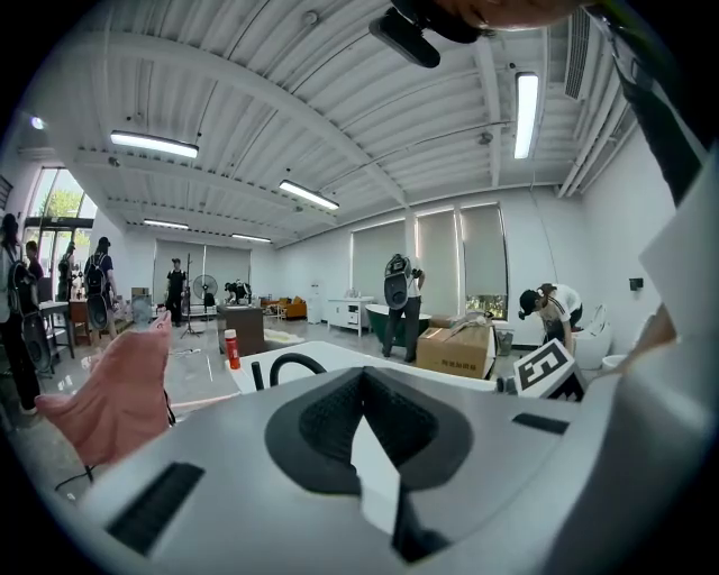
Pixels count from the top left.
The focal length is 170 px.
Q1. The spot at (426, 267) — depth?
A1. 3.33m

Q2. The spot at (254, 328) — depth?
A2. 1.90m

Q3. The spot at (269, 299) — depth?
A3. 5.26m

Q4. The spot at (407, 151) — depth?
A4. 1.88m

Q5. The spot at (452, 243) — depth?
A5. 3.00m

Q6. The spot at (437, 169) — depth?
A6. 2.28m

